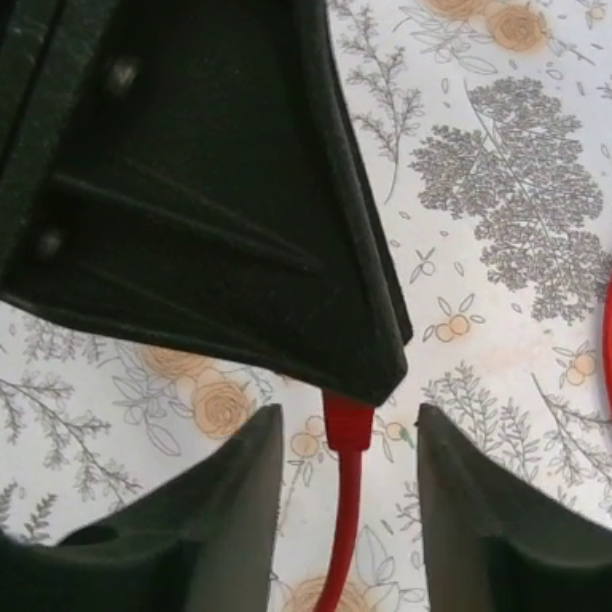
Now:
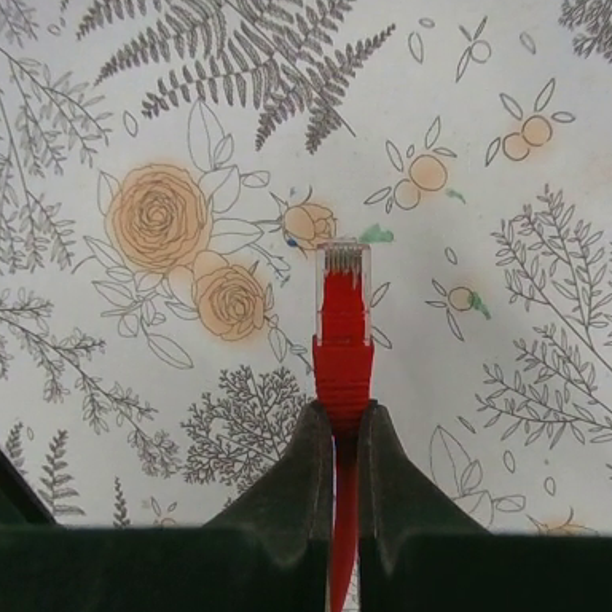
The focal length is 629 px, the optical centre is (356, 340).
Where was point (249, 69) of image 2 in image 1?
hidden
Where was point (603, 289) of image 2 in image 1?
[494, 438]
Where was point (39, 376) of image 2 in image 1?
[44, 445]
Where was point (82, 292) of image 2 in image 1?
[101, 383]
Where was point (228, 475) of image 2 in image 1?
hidden
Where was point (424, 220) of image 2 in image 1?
hidden
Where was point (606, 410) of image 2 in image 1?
hidden
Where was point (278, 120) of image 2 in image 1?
hidden
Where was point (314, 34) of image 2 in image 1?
hidden
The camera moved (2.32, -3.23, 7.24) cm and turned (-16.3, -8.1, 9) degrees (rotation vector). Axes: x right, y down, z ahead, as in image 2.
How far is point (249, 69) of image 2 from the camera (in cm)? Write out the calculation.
Same point in image 1: hidden, so can't triangulate
Depth by eye ≈ 21.6 cm
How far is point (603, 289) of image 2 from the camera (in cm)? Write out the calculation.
Same point in image 1: (494, 438)
Lens distortion: small
Corrected for the turn = (494, 438) rotated by (16.3, 8.1, -9) degrees = (591, 227)
Parallax in y = 227 − 289 = -62 px
Pixels from centre = 227 − 340 = -113 px
Depth = (focal length × move down − pixels from centre × move ahead) ÷ parallax = (629 × (-3.23) − (-113) × 7.24) ÷ (-62) = (-2031.67 − (-818.12)) ÷ (-62) = -1213.55 ÷ (-62) = 19.6 cm
